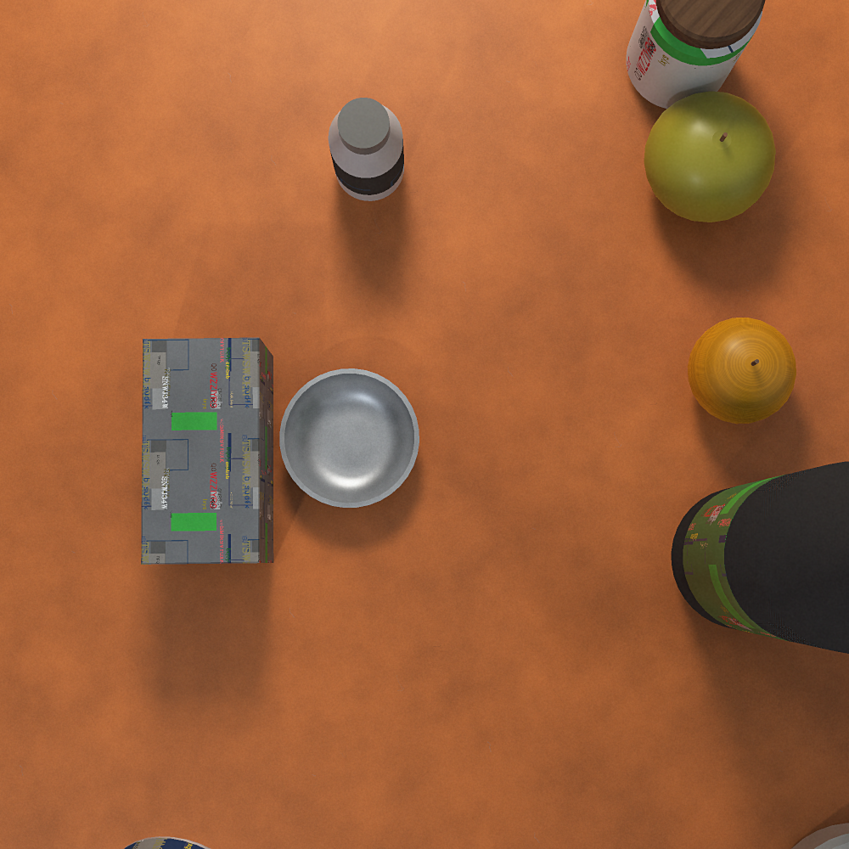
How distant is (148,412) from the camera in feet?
2.642

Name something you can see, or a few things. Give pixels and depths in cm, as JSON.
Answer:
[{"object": "box", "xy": [207, 451], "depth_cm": 80.3}]

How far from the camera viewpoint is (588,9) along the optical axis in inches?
35.72

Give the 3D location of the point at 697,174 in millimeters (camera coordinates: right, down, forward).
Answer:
(161, -148, 829)

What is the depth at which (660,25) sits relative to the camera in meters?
0.802

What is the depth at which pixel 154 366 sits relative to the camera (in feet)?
2.650

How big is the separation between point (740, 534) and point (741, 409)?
0.163m

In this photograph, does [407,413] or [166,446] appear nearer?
[166,446]

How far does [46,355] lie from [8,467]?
0.074m

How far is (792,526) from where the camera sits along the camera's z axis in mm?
627

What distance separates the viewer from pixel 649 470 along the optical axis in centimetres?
87.8

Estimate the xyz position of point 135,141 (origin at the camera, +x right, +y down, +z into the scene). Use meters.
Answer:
(-0.185, -0.181, 0.899)

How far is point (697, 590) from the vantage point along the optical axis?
2.657 feet

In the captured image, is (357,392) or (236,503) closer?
(236,503)

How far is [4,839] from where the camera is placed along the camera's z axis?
2.811 feet

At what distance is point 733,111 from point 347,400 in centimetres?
29.1

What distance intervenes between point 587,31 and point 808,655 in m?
0.419
